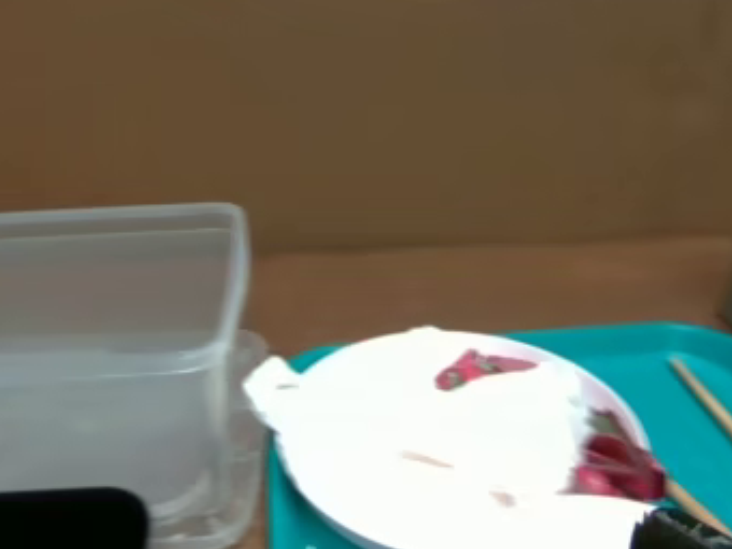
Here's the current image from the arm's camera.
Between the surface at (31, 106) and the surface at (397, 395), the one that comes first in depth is the surface at (397, 395).
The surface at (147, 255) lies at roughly 44.2 centimetres from the camera.
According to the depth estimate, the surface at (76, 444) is 30.2 centimetres from the camera.
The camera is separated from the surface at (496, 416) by 40.2 centimetres.
